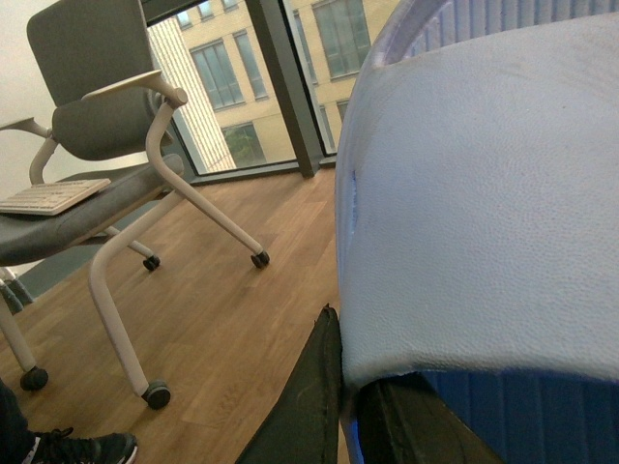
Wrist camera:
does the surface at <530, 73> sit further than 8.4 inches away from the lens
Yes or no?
no
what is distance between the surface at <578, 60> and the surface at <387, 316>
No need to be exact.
3 inches
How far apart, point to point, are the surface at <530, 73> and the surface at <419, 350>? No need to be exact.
3 inches
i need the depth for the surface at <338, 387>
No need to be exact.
3 inches
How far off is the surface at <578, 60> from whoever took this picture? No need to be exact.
4 inches
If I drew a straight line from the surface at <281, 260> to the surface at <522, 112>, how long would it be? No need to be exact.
48 inches
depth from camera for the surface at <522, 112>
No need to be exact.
3 inches
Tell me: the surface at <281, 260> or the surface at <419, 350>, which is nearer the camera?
the surface at <419, 350>
